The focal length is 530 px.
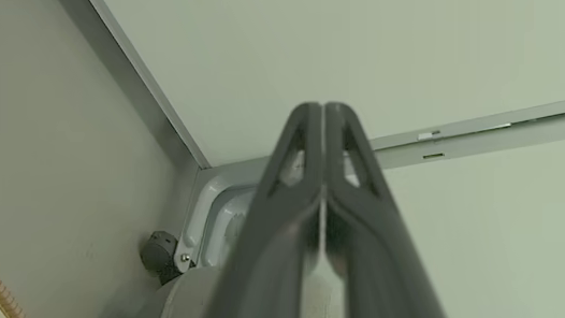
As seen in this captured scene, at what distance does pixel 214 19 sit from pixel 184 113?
200 millimetres

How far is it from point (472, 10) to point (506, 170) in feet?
1.12

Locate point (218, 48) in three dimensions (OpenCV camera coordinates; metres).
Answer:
(-0.097, -0.168, 0.797)

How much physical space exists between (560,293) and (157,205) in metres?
0.90

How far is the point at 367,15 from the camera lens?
0.73 m

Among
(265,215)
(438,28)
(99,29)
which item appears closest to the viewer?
(265,215)

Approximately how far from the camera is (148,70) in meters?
0.84

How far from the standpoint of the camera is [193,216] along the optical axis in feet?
3.05

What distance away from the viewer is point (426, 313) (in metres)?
0.07

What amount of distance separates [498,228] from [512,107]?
1.009ft

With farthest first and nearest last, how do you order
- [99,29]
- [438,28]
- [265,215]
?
[99,29]
[438,28]
[265,215]

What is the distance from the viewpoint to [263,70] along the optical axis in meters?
0.82

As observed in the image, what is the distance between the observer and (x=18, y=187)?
26.25 inches

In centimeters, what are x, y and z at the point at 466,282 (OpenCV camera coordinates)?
(40.9, 27.0, 118.7)

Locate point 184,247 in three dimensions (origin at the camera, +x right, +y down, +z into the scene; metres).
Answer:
(-0.160, 0.144, 0.901)

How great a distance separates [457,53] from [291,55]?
0.25 meters

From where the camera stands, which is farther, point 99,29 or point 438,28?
point 99,29

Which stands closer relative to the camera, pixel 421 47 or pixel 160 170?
pixel 421 47

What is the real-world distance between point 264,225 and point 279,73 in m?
0.76

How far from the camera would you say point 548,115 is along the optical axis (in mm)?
849

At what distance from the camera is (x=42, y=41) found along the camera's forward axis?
2.413 ft

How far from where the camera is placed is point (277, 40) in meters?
0.78

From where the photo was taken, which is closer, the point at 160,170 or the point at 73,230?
the point at 73,230
